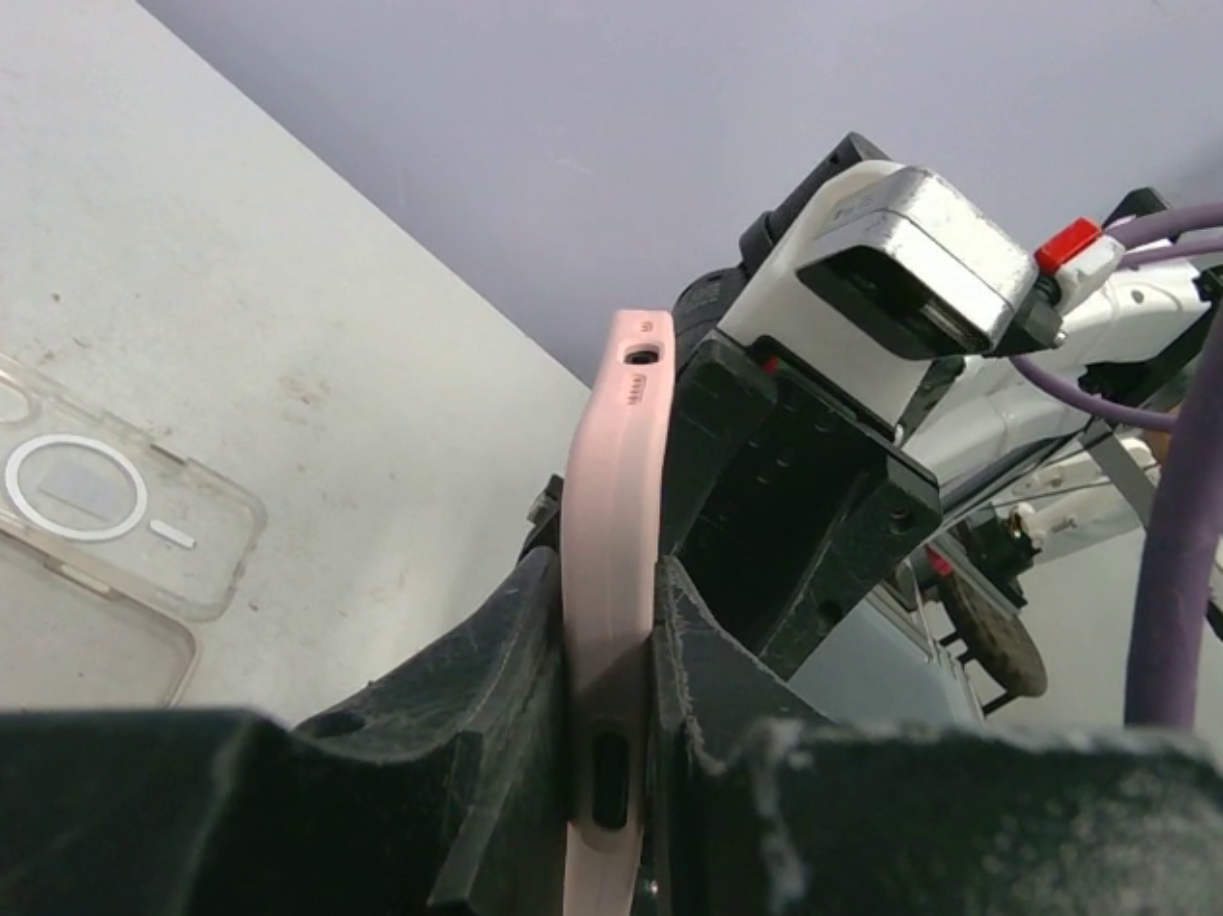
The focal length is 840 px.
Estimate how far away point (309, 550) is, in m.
0.428
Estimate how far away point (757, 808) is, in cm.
3.2
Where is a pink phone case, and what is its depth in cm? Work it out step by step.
Pixel: (616, 458)
Edges: (565, 614), (651, 620)
Span in the image = √((651 - 565)² + (620 - 614)²) = 86 px
Actual span ≈ 1.1 cm
Depth = focal length × actual span / span in the image = 840 × 1.1 / 86 = 10.7 cm
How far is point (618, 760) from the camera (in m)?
0.104
